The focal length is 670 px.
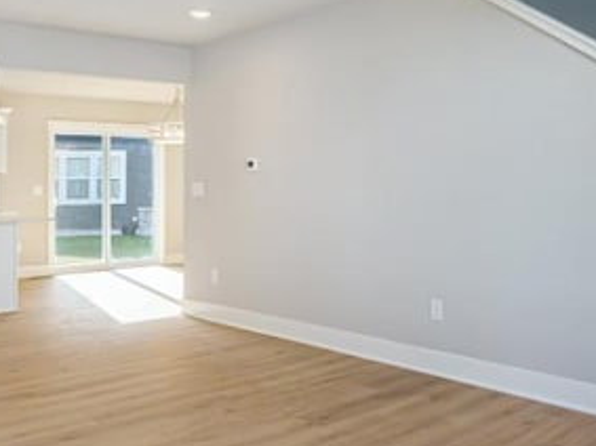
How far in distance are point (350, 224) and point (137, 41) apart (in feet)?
8.28

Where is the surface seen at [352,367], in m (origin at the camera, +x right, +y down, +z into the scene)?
(0.34, 0.95, 4.60)

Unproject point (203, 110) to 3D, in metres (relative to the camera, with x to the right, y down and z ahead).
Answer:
(-0.88, -1.03, 6.05)

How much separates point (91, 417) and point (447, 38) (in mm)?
3060

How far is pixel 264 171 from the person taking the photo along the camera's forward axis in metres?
5.52

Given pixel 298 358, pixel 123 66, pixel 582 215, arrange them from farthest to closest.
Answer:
pixel 123 66 > pixel 298 358 > pixel 582 215

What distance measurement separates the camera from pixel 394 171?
460 cm

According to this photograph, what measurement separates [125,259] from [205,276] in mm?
3820

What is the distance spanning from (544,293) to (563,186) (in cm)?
61

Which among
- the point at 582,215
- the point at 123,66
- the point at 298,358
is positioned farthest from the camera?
the point at 123,66

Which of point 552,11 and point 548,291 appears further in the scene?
point 552,11

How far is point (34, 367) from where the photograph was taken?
4.34 m

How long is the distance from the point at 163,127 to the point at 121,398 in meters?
4.36

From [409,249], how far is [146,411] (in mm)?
2008

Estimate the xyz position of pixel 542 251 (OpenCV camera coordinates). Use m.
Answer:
(1.34, 0.15, 4.00)

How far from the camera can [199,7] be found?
4718 mm

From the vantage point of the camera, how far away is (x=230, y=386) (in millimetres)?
4077

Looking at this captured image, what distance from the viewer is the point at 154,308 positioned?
6536mm

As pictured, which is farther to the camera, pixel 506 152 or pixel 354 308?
pixel 354 308

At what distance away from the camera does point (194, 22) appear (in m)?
5.15

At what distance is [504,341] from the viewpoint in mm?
4164

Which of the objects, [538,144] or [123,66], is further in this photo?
[123,66]

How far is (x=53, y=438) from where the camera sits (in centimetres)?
311
